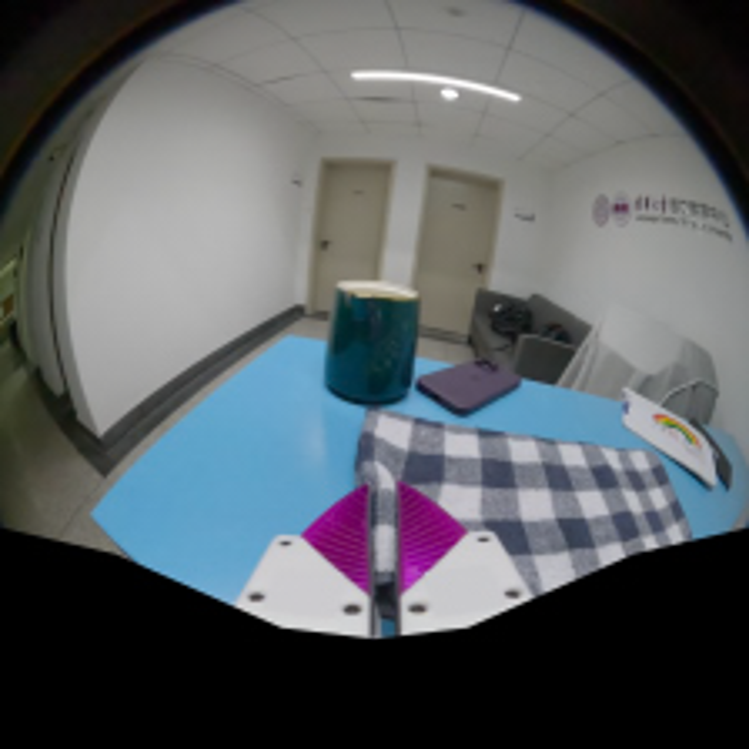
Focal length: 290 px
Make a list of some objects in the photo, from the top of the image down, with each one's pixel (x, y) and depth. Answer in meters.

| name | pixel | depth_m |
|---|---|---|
| beige door | [352, 195] | 3.239 |
| beige door | [459, 212] | 3.091 |
| black bag | [516, 319] | 2.505 |
| teal ceramic mug | [372, 322] | 0.278 |
| black bag | [553, 332] | 1.988 |
| gray sofa | [533, 359] | 1.566 |
| purple smartphone | [463, 389] | 0.345 |

